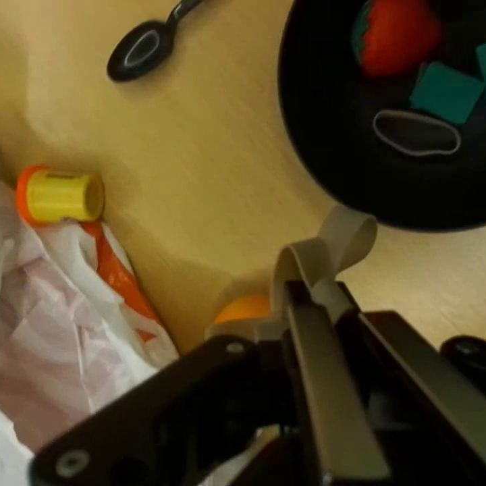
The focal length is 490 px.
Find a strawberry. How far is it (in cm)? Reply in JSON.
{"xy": [399, 36], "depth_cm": 27.8}
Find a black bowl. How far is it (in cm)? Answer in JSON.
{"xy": [475, 196], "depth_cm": 29.1}
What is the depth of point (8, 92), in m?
0.437
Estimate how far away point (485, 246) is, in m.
0.327
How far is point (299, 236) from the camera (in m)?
0.372
